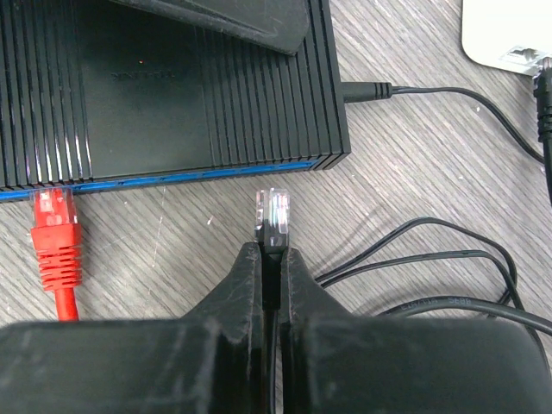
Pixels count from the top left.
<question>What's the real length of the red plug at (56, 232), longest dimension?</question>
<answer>1.5 inches</answer>
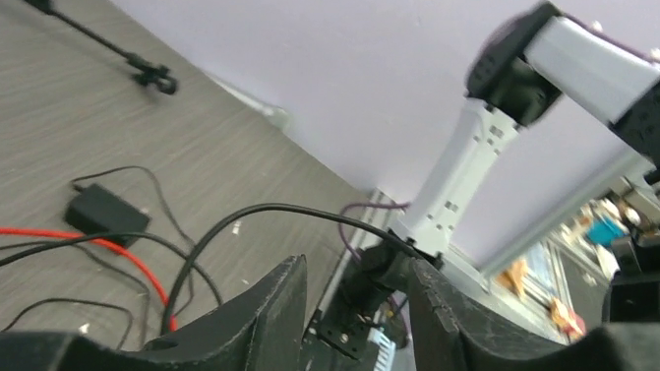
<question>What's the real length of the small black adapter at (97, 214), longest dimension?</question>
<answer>2.6 inches</answer>
